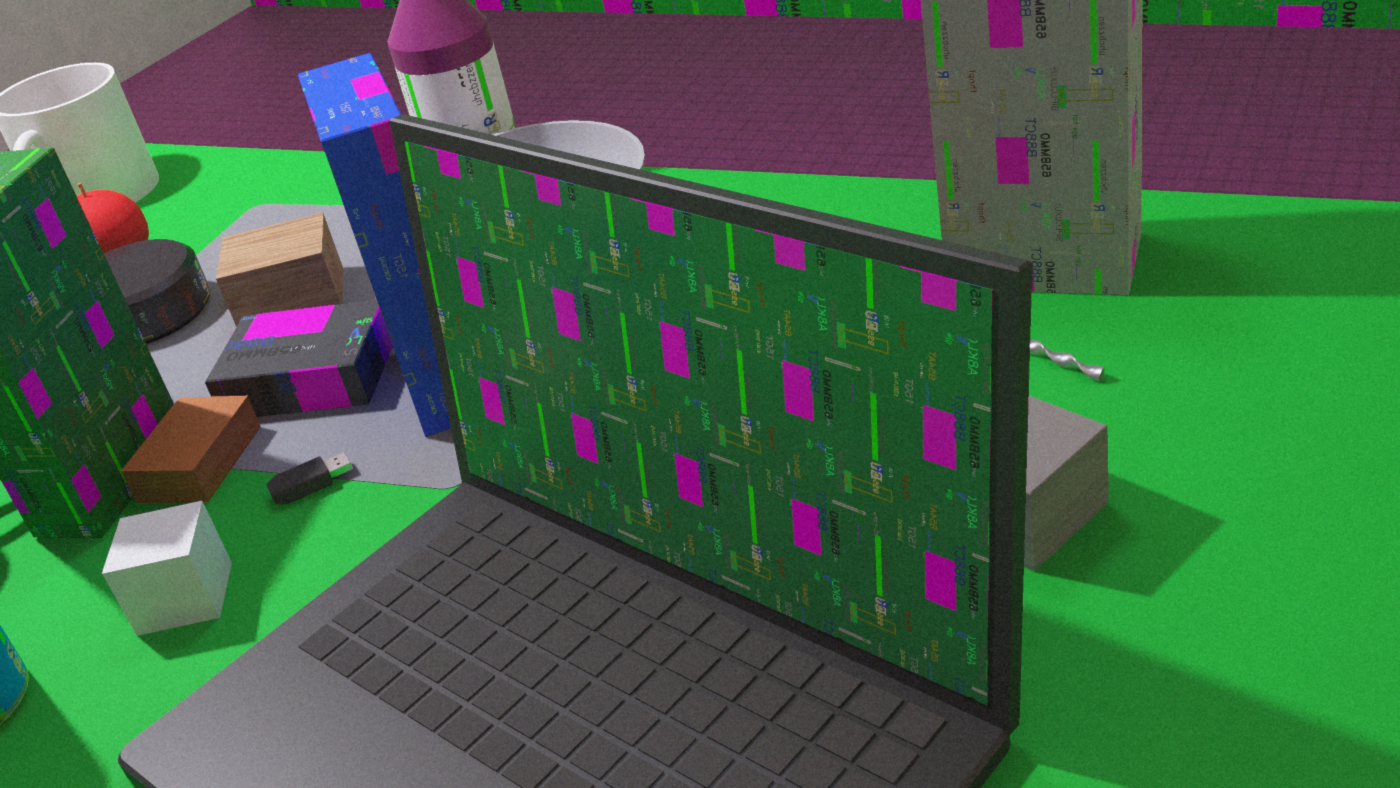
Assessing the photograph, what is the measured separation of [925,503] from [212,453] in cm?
42.3

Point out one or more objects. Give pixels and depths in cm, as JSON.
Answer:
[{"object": "plug", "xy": [307, 478], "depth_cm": 74.4}, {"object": "cube", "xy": [168, 568], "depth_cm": 66.2}]

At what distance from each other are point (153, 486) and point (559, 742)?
316 millimetres

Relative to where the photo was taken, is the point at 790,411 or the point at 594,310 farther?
the point at 594,310

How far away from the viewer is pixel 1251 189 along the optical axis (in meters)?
2.40

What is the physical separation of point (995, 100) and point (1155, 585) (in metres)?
0.27

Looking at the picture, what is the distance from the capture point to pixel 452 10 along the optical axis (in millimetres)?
930

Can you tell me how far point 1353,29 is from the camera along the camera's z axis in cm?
281.9

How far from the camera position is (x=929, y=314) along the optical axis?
1.545 ft

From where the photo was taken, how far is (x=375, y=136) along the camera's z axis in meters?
0.68

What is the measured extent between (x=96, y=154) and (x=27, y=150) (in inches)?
14.40

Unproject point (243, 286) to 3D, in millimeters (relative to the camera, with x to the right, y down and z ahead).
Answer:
(-279, -66, 884)

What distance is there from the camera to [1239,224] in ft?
2.65

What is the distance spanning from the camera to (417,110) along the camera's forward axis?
959mm

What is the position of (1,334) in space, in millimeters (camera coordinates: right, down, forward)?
(-330, -28, 683)

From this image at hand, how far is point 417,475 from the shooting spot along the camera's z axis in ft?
2.45

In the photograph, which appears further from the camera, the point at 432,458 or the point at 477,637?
the point at 432,458

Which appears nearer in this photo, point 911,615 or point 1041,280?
point 911,615
